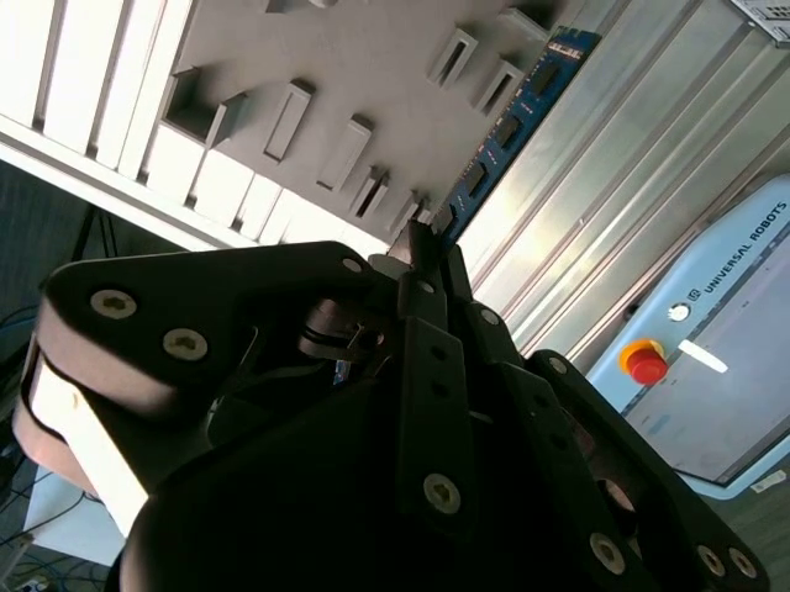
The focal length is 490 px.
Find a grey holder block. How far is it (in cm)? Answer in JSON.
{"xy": [457, 52], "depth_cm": 30.9}
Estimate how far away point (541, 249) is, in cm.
40.1
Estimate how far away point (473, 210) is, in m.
0.153
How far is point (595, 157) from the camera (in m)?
0.361
